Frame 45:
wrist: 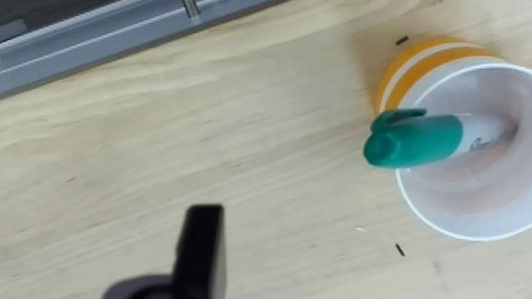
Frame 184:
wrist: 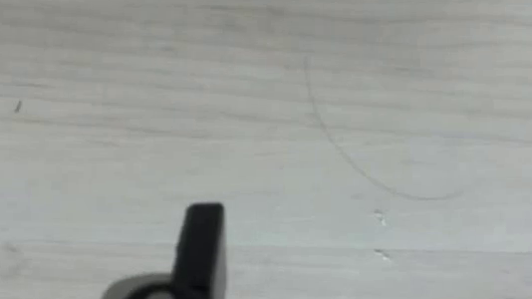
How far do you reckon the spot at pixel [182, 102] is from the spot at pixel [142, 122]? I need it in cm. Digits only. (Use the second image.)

1.5

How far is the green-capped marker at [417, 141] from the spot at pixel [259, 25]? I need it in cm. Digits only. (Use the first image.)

13.3

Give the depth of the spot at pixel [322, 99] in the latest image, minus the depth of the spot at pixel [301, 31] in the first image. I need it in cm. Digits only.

-13.0

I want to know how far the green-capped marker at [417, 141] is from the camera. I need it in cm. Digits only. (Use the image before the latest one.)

24.1

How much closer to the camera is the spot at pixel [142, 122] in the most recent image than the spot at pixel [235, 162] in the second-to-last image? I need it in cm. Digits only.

14.4

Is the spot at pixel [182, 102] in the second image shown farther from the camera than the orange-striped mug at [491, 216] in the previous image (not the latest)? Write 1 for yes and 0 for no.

0

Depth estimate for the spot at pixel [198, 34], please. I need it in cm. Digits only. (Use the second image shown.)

21.1

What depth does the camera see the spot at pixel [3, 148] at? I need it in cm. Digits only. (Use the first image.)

36.8

